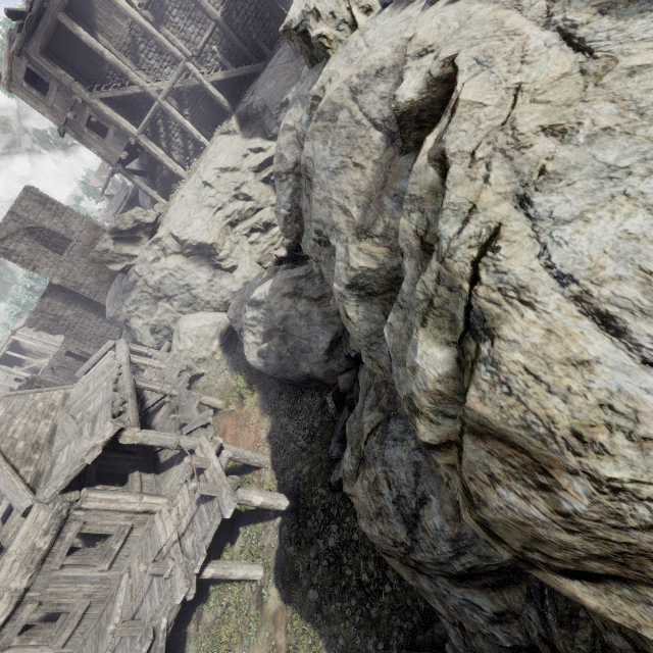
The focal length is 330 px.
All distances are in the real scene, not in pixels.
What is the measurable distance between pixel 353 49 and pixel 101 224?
35.2 meters

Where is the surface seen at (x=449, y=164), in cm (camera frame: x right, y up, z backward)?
(62, 82, -165)

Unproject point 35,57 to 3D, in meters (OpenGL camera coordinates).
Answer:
(-14.00, 12.92, -15.70)

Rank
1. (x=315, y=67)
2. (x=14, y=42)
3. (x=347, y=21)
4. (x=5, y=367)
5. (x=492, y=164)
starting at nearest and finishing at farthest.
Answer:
(x=492, y=164)
(x=347, y=21)
(x=315, y=67)
(x=14, y=42)
(x=5, y=367)

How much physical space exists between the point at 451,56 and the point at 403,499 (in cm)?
496

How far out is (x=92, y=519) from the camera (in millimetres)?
9086

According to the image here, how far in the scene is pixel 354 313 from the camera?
3617mm

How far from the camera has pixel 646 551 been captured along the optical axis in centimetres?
95

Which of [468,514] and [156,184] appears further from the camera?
[156,184]

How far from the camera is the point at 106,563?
9367 millimetres

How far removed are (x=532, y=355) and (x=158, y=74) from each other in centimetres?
2489

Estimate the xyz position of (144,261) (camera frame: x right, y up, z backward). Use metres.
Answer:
(-9.94, 3.53, -17.81)

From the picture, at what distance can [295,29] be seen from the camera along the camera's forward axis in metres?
5.05

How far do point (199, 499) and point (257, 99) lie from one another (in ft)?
58.6

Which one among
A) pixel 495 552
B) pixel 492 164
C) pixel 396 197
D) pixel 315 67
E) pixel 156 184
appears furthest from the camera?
pixel 156 184

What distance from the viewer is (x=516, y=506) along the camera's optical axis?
1.13 meters

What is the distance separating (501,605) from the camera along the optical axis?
13.4 feet

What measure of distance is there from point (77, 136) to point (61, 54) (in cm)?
409

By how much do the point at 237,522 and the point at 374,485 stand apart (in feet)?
27.5

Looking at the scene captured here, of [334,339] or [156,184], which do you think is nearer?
[334,339]

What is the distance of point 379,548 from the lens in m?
5.55

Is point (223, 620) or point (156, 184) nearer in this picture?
point (223, 620)

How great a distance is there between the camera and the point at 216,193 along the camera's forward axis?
658 inches
